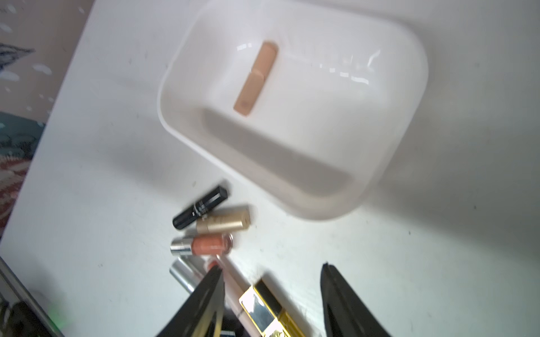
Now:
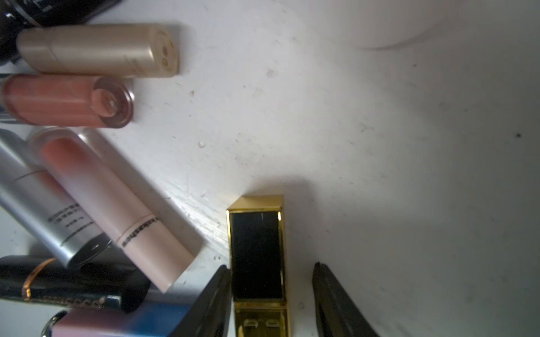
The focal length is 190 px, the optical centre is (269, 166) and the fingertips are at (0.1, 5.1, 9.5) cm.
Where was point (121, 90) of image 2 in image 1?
[229, 237]
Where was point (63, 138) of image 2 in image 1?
[213, 261]
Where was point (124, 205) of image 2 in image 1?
[233, 286]
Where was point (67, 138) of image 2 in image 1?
[214, 260]
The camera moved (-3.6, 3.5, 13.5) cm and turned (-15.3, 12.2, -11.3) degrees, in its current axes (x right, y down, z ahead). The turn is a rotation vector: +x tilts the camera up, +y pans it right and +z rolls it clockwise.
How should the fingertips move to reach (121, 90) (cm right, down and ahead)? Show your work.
In image 1: (229, 237)
Lens distortion: small, but non-square pixels can throw off triangulation
Estimated depth: about 8.9 cm
Right of the camera: about -7.0 cm
Down from the camera: about -3.3 cm
From the fingertips = (right, down, depth) - fingertips = (-7.0, -3.3, 8.9) - (0.1, 5.1, 9.5) = (-7.1, -8.4, -0.6) cm
Would the fingertips close on that exact spot? no
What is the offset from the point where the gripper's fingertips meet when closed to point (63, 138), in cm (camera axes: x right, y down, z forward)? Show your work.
In image 1: (213, 261)
Lens distortion: small
Corrected for the turn = (213, 261) rotated by (15.3, -12.2, 11.3) degrees = (159, 193)
Shift in x = 159 - 63 = 96 px
Pixels from centre = 159 - 269 = -110 px
Depth = (focal length * move right - pixels from centre * move ahead) / shift = (190 * (-3.6) - (-110) * 13.5) / 96 = (-684 - (-1485)) / 96 = 801 / 96 = 8.3 cm
Right of the camera: about -9.1 cm
Down from the camera: about -1.1 cm
From the fingertips = (right, down, depth) - fingertips = (-9.1, -1.1, 8.3) - (0.1, 5.1, 9.5) = (-9.2, -6.2, -1.2) cm
Would the fingertips close on that exact spot? no
